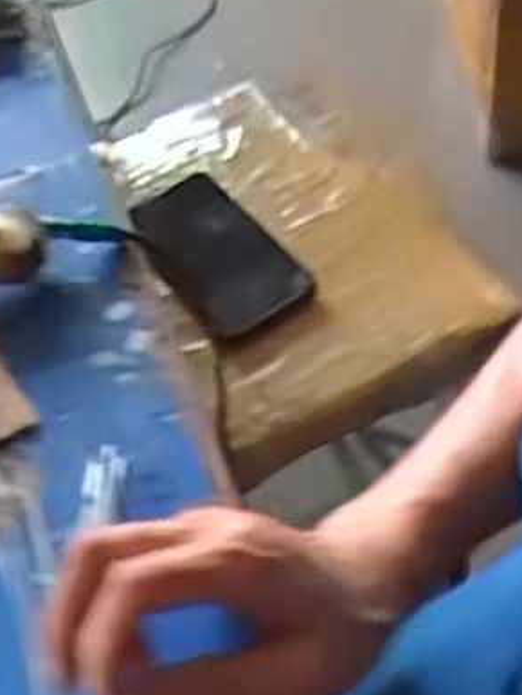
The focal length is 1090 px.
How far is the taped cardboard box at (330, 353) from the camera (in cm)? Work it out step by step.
Edges: (213, 94), (383, 420)
Real size ≈ 28.6 cm
Size in the image = sqrt((383 - 213)^2 + (420 - 94)^2) = 368 px
Depth = focal length * real size / size in the image = 1090 * 28.6 / 368 = 84.7 cm
